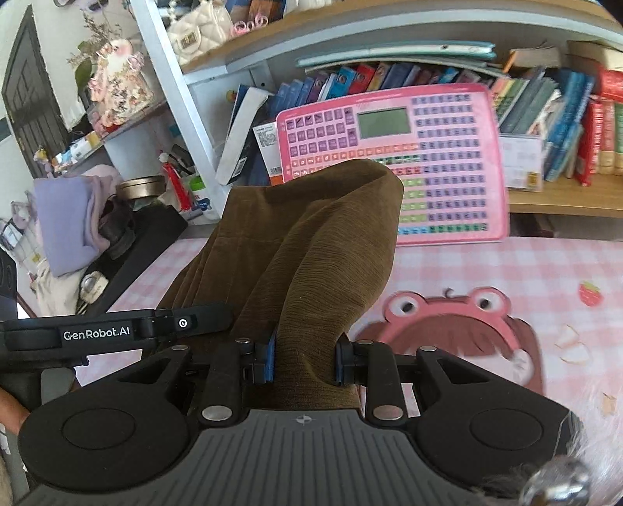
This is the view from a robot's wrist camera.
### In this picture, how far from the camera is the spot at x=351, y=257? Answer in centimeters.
Somewhere near 13.6cm.

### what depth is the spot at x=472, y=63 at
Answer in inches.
The depth is 9.8in.

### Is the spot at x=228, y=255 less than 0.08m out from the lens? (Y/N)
N

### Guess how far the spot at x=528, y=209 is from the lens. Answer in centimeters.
30.6cm.

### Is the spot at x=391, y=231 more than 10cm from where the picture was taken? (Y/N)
Y

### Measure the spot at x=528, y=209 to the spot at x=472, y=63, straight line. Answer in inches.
Somewhere around 8.2in.

